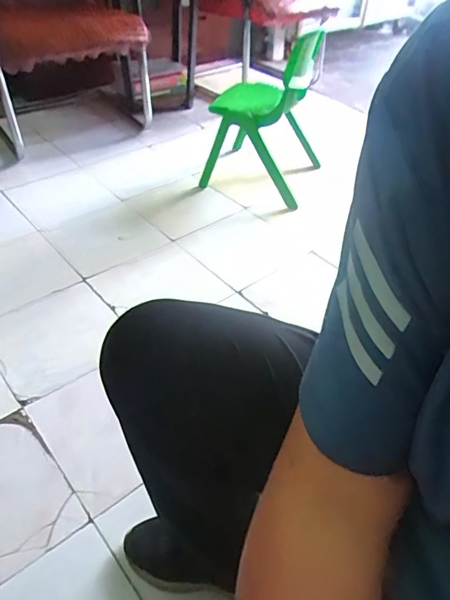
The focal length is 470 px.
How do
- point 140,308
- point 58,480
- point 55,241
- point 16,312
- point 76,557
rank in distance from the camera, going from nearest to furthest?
point 140,308 → point 76,557 → point 58,480 → point 16,312 → point 55,241

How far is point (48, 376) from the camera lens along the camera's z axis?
1.061 meters

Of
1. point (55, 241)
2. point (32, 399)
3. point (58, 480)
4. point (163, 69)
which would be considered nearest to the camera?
point (58, 480)

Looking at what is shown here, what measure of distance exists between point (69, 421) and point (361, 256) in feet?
2.833

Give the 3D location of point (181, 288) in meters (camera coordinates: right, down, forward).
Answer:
(-0.116, -0.030, 1.281)

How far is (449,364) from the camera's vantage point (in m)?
0.223

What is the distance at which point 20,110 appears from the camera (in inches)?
83.74

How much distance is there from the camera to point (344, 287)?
27.9 centimetres

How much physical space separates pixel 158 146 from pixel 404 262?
5.925 feet

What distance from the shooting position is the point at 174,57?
86.91 inches

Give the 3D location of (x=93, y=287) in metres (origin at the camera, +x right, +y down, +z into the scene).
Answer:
(-0.356, -0.034, 1.288)

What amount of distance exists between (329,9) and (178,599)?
7.092 ft

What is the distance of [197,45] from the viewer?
209.9cm

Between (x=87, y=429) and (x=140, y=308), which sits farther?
(x=87, y=429)

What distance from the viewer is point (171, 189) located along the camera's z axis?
5.453ft

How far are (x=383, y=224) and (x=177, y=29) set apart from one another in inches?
85.52

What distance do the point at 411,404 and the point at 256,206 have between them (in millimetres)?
1464

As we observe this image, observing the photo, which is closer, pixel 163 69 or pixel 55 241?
pixel 55 241

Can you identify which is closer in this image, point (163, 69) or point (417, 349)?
point (417, 349)

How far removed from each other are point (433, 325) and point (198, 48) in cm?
220.6

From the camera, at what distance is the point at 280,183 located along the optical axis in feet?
5.188

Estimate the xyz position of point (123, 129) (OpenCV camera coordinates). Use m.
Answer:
(-0.391, -0.660, 1.840)

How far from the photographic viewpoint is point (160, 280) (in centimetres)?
131.4
